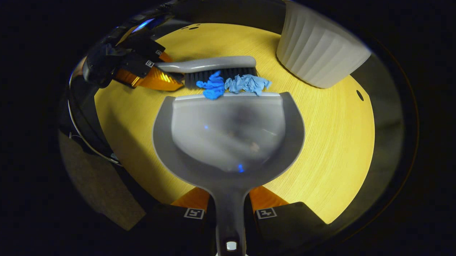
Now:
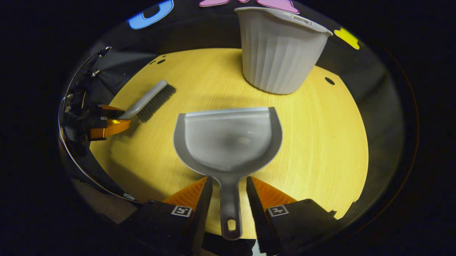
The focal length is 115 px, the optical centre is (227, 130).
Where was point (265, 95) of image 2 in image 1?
[294, 79]
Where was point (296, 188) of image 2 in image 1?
[291, 191]
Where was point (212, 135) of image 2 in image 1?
[223, 102]
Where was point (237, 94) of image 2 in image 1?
[264, 70]
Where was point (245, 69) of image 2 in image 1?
[280, 51]
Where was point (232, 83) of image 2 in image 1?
[262, 59]
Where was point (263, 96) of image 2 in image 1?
[291, 79]
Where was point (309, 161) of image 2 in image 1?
[317, 165]
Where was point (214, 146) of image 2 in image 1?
[220, 115]
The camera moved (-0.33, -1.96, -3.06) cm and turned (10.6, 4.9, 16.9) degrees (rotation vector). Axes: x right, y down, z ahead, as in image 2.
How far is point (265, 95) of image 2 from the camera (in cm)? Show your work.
In image 1: (294, 79)
Lens distortion: too large to triangulate
Estimated depth ≈ 25.8 cm
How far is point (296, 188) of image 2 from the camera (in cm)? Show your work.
In image 1: (291, 191)
Lens distortion: too large to triangulate
Estimated depth ≈ 16.2 cm
